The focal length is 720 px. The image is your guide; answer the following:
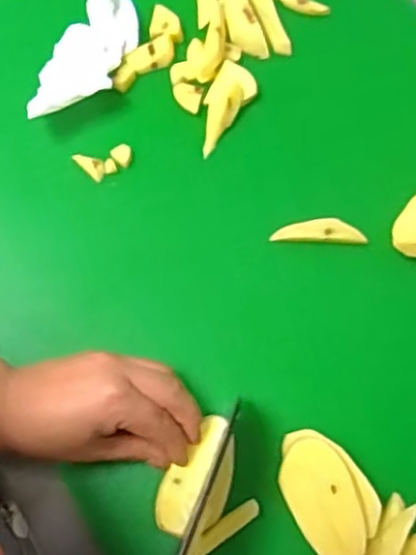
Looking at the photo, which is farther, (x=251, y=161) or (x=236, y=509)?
(x=251, y=161)

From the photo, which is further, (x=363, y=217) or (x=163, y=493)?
(x=363, y=217)

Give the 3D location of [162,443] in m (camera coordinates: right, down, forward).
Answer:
(-0.028, 0.101, 0.438)

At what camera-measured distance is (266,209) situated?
51.8 cm

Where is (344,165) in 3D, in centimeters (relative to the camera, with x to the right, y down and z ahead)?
(10.1, -8.3, 53.7)

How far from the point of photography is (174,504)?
0.455 meters

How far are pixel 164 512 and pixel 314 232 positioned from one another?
0.213m

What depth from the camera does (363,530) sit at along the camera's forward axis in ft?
1.439

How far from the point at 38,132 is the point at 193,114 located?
115 millimetres

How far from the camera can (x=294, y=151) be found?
538 millimetres

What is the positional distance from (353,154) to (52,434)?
0.297 m

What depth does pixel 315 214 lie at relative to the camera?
0.519 meters

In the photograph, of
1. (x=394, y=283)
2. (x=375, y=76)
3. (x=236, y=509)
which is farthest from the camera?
(x=375, y=76)

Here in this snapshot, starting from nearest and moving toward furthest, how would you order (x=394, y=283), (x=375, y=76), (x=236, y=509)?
(x=236, y=509) < (x=394, y=283) < (x=375, y=76)

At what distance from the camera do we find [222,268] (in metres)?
0.507

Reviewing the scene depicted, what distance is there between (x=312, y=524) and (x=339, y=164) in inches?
10.05

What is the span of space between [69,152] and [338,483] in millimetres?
295

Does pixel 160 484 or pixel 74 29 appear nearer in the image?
pixel 160 484

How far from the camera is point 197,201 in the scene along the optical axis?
51.8cm

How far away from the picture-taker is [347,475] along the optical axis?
0.446 m

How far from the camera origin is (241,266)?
508 millimetres

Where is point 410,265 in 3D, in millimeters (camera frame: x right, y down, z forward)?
(141, -8, 505)

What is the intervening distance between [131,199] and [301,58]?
0.578ft
